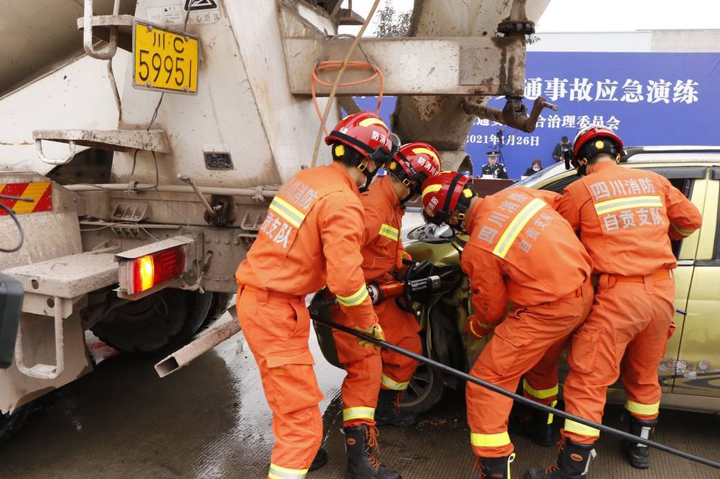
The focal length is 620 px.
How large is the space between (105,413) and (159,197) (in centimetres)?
149

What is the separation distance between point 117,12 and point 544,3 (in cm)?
237

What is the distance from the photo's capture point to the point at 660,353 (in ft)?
10.4

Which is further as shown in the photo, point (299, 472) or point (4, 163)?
point (4, 163)

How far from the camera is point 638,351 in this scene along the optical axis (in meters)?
3.19

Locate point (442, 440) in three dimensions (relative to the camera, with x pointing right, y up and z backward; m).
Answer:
(0.49, -1.20, -3.72)

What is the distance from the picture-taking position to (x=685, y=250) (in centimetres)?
333

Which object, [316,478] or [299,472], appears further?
[316,478]

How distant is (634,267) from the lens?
303 centimetres

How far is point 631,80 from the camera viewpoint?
576 inches

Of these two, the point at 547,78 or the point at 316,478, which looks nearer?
the point at 316,478

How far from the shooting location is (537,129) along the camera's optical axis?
14.6 m

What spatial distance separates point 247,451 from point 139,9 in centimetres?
247

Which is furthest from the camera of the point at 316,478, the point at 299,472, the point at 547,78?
the point at 547,78

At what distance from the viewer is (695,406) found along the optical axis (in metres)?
3.38

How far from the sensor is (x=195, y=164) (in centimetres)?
340

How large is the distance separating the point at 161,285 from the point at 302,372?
0.99m

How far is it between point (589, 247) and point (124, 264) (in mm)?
2301

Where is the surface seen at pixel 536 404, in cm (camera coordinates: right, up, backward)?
(78, -73, -275)

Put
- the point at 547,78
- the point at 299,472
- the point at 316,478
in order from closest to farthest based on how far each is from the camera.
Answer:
the point at 299,472
the point at 316,478
the point at 547,78

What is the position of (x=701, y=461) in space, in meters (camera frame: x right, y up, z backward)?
(1.40, -0.91, -2.57)

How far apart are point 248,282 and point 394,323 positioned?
3.61 feet

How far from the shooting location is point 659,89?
14482 mm
